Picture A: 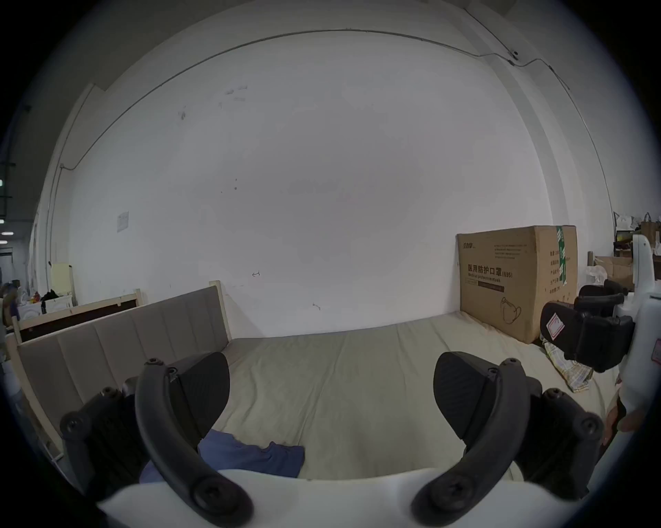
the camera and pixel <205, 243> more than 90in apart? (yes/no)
no

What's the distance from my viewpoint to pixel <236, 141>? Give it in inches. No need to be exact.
approx. 40in

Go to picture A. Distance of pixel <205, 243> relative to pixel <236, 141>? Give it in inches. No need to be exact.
approx. 28in

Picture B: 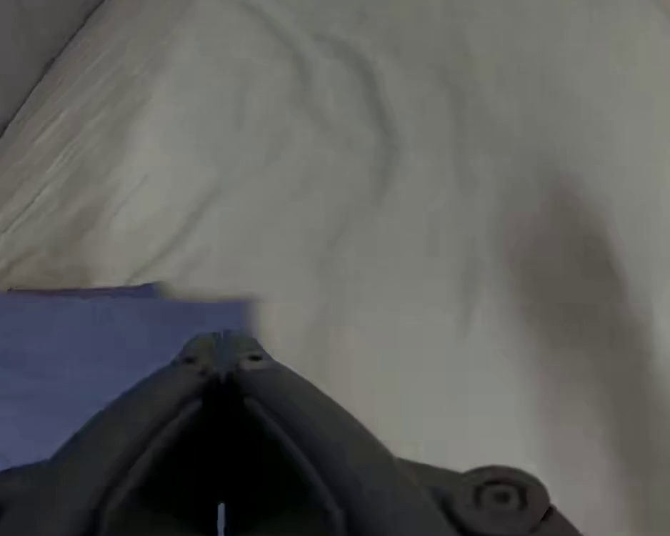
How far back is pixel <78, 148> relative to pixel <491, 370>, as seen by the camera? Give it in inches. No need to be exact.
approx. 3in

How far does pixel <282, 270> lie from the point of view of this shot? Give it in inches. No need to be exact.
approx. 12in

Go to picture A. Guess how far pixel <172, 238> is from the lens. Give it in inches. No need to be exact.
approx. 42in

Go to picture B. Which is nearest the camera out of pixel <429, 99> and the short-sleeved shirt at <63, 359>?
the short-sleeved shirt at <63, 359>

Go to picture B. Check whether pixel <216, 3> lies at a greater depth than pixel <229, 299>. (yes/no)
yes

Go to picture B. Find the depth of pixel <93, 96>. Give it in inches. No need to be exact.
approx. 16in

